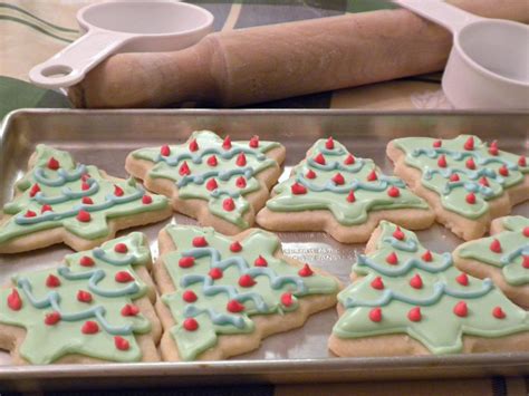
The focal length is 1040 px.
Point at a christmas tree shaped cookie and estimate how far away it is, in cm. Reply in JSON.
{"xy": [230, 292], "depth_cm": 47.5}
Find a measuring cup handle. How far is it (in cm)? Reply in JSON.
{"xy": [76, 59], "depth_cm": 56.6}
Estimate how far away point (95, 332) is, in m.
0.453
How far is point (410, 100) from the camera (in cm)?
63.6
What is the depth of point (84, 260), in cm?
48.6
